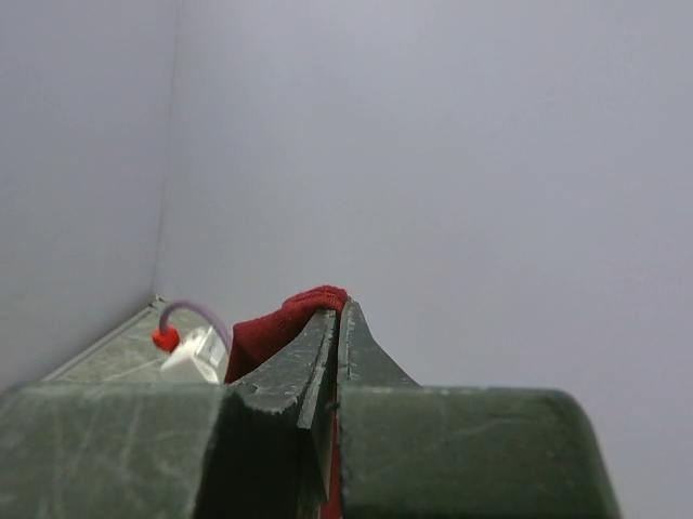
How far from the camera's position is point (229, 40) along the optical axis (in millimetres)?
675

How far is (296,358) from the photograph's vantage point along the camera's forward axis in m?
0.092

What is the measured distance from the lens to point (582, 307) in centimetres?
66.5

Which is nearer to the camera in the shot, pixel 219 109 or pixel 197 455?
pixel 197 455

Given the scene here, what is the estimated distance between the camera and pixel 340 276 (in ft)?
2.597

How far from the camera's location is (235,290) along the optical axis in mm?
894

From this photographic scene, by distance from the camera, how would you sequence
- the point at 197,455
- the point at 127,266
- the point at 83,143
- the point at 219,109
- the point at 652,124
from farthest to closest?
the point at 127,266 → the point at 219,109 → the point at 83,143 → the point at 652,124 → the point at 197,455

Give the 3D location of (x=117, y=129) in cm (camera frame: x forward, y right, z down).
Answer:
(68.2, -38.4, -20.7)

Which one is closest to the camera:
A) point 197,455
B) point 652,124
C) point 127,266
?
point 197,455

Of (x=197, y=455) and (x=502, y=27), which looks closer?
(x=197, y=455)

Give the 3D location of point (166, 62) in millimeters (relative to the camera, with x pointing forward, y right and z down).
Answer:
(717, -322, -333)

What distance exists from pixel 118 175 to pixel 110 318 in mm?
316

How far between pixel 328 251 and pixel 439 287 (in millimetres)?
207

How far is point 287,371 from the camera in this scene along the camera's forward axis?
84 millimetres

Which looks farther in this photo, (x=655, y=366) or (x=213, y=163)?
(x=213, y=163)

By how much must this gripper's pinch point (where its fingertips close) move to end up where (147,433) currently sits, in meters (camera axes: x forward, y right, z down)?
(-0.118, -0.010, -0.005)

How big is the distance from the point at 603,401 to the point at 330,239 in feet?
1.799

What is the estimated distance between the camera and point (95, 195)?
698 mm

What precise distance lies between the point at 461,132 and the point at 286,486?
618 millimetres

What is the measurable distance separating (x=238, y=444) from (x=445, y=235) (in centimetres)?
67.2

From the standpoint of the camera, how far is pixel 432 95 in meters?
0.607

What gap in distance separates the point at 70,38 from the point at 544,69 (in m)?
0.617

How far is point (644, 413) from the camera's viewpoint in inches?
27.79

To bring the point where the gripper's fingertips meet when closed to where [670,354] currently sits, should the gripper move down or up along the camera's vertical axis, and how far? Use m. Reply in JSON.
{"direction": "down", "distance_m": 0.131}

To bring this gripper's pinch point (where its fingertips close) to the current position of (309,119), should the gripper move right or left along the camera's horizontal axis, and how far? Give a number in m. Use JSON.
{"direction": "left", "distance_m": 0.069}

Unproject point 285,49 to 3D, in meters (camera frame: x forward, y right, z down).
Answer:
(0.650, -0.108, -0.320)

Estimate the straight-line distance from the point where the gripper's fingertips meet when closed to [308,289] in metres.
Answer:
0.687
